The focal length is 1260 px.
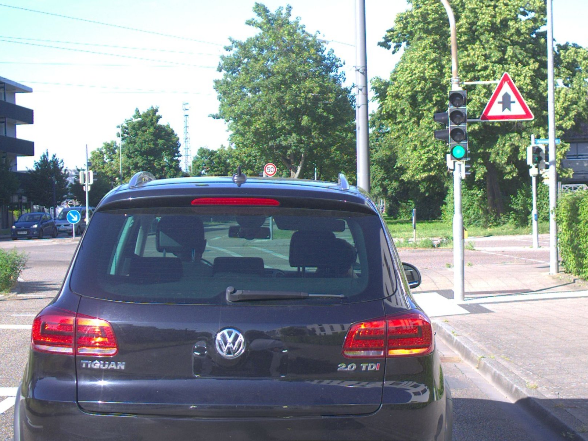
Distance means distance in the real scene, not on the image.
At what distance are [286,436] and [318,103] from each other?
6236cm

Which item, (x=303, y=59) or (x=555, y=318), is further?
(x=303, y=59)

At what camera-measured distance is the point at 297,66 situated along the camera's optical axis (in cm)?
6609

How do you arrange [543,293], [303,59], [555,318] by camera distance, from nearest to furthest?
[555,318]
[543,293]
[303,59]

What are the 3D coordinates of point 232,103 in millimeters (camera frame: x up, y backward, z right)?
(6364, -69151, -3393)

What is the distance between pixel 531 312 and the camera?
1704 cm

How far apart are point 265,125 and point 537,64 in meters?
20.7

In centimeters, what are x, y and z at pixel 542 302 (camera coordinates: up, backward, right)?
(-121, -1879, 372)

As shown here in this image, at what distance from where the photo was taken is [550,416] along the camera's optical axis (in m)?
8.97

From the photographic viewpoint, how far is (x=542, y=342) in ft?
43.6

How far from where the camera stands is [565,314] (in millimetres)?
16526

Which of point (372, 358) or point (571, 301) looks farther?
point (571, 301)

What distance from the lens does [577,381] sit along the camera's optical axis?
34.1ft

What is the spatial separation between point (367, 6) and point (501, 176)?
8832 mm

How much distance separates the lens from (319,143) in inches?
2720

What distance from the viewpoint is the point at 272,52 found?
67.9m

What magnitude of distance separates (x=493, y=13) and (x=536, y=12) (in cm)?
244

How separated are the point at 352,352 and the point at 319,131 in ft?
216

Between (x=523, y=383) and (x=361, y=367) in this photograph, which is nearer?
(x=361, y=367)

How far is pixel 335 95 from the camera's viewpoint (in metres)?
66.6

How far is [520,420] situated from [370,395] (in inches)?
187

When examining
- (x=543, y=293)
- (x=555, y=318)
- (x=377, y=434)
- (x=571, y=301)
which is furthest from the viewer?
(x=543, y=293)

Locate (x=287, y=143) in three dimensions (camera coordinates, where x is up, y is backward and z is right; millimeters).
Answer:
(4211, -69046, -337)
